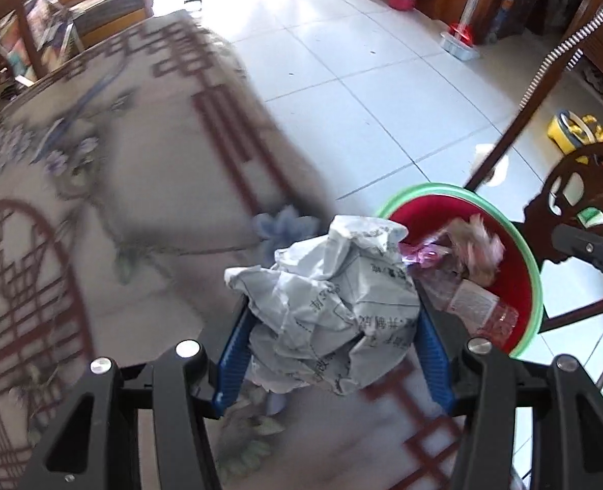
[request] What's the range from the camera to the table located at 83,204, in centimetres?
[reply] It's 26.7 centimetres away.
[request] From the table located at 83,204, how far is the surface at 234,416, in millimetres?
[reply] They're about 248 millimetres apart.
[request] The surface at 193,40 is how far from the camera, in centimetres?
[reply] The camera is 36.6 centimetres from the surface at 193,40.
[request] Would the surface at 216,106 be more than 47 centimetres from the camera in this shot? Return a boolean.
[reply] False
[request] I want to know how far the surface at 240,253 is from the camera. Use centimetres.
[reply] That's 25.1 centimetres.
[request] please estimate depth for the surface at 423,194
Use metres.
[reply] That's 0.356 metres.
